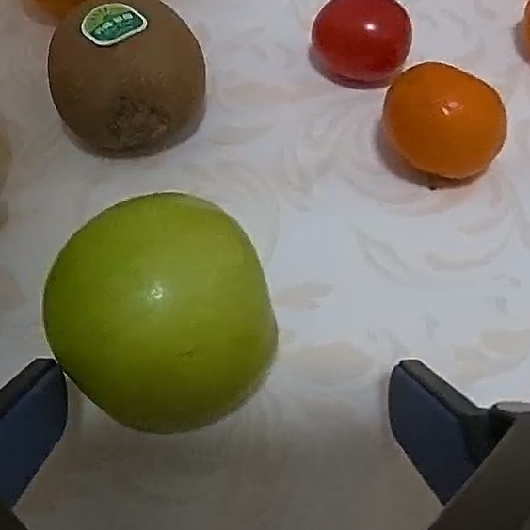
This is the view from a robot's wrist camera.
With a depth crop keeping only points closer than some threshold, which of the smooth round green apple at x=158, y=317 or the kiwi could be kept while the other is removed? -> The smooth round green apple
To touch the kiwi, would the camera have to travel farther than the smooth round green apple is from it? -> Yes
If a horizontal line swept up the image from its bottom edge, which would it touch first, the kiwi or the smooth round green apple? -> The smooth round green apple
If the smooth round green apple were dragged vertically to the bottom of the photo, would the bottom-right quarter contain it? -> No
In a top-to-bottom list of what's in the photo, would the kiwi be placed after the smooth round green apple? -> No
